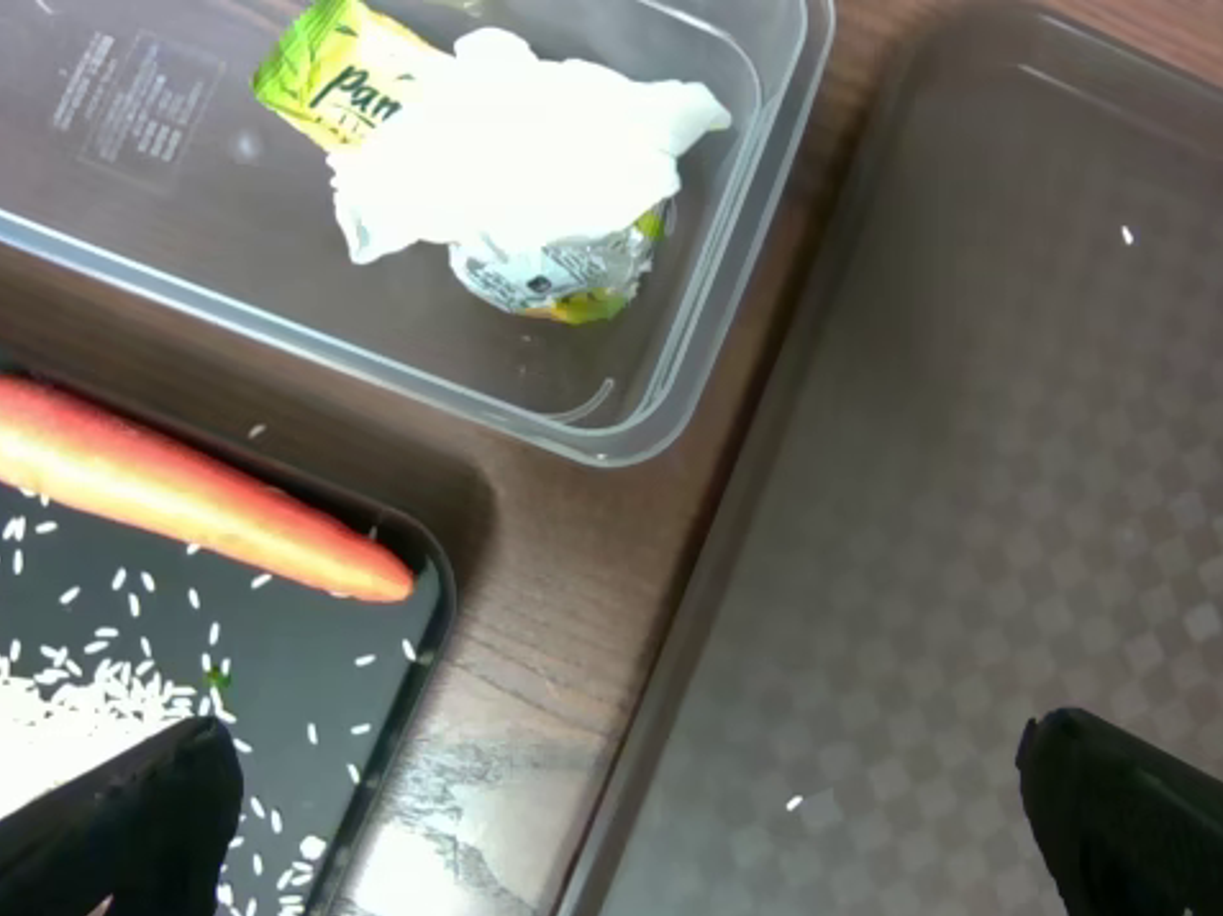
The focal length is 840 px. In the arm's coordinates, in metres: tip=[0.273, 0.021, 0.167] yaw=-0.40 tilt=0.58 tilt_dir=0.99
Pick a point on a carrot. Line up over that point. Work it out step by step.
Carrot: pixel (49, 445)
Going straight down, the gripper lands at: (567, 630)
Gap right in the picture ≈ -0.146 m
Gap up in the picture ≈ 0.052 m
Picture right, in the arm's axes = (cos(yaw), sin(yaw)) = (cos(-0.40), sin(-0.40)) = (0.921, -0.389)
Picture up, in the arm's axes = (-sin(yaw), cos(yaw)) = (0.389, 0.921)
Move = gap right × picture right + gap up × picture up = -0.146 × (0.921, -0.389) + 0.052 × (0.389, 0.921) = (-0.114, 0.105) m
Goal = tip + move = (0.273, 0.021) + (-0.114, 0.105) = (0.159, 0.126) m
Length of the move = √((-0.114)² + 0.105²) = 0.155 m
Already lined up (within 0.02 m)? 0.155 ≥ 0.02, so no
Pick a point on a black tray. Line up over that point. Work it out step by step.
Black tray: pixel (1085, 496)
Going straight down, the gripper lands at: (567, 630)
Gap right in the picture ≈ 0.178 m
Gap up in the picture ≈ 0.046 m
Picture right, in the arm's axes = (cos(yaw), sin(yaw)) = (cos(-0.40), sin(-0.40)) = (0.921, -0.389)
Picture up, in the arm's axes = (-sin(yaw), cos(yaw)) = (0.389, 0.921)
Move = gap right × picture right + gap up × picture up = 0.178 × (0.921, -0.389) + 0.046 × (0.389, 0.921) = (0.182, -0.027) m
Goal = tip + move = (0.273, 0.021) + (0.182, -0.027) = (0.455, -0.006) m
Length of the move = √(0.182² + (-0.027)²) = 0.184 m
Already lined up (within 0.02 m)? 0.184 ≥ 0.02, so no
